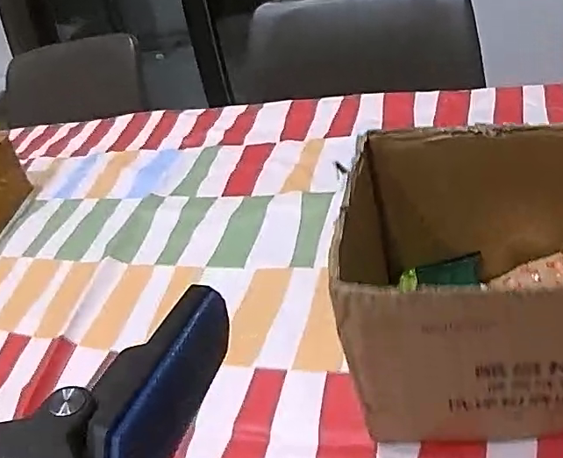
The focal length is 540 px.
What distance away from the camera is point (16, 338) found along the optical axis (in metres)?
0.503

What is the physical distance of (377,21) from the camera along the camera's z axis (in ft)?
2.567

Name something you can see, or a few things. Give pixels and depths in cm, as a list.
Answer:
- cardboard box (558, 319): 22.2 cm

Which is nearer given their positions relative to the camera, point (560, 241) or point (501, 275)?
point (560, 241)

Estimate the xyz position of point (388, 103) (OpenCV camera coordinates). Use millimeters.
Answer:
(140, -166, 696)

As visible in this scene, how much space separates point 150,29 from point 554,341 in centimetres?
181.3

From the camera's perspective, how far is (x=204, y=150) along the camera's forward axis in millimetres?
705

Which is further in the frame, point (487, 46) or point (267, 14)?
point (487, 46)

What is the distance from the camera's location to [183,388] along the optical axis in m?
0.105

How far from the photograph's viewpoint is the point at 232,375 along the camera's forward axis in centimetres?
41.7

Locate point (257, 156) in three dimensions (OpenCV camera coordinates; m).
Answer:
(-0.030, -0.087, 0.660)

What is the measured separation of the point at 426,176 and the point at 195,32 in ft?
4.925

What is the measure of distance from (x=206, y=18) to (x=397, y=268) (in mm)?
1452

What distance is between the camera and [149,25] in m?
1.765

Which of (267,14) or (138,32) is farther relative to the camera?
(138,32)

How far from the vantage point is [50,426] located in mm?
85

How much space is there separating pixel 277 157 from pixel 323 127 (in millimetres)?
78

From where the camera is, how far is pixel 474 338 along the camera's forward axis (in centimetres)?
24.3
